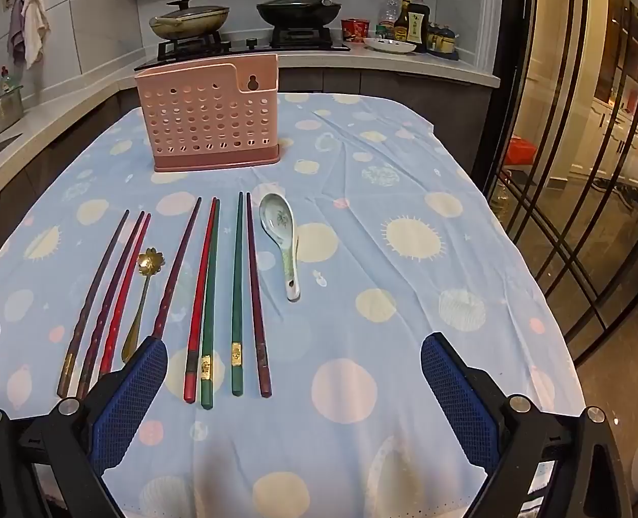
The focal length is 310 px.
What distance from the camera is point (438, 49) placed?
40.10 inches

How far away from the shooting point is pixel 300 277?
0.27m

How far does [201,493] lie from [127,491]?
52 millimetres

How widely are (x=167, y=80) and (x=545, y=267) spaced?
1134 mm

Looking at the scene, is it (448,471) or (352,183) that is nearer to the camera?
(448,471)

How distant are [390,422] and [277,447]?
0.248 ft

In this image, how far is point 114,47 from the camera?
0.85m

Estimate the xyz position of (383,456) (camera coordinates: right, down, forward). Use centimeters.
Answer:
(4.3, 12.5, 17.0)

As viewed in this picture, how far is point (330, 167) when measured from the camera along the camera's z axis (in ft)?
1.34

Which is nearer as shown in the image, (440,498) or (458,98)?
(440,498)

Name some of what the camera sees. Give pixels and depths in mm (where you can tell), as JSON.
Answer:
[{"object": "pink perforated utensil holder", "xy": [211, 119], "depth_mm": 356}, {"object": "glass partition", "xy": [598, 138]}, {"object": "white ceramic soup spoon", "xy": [283, 241], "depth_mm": 303}, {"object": "gold flower-shaped spoon", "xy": [143, 296], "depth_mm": 247}]

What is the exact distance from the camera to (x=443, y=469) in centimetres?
16.0

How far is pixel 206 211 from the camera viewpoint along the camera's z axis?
33.3cm

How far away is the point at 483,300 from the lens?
26.4cm

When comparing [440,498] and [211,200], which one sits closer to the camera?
[440,498]

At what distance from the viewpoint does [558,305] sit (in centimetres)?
110.2

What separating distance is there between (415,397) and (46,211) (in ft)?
1.67

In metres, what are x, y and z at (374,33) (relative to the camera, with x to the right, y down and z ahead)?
(0.272, -1.009, 1.144)
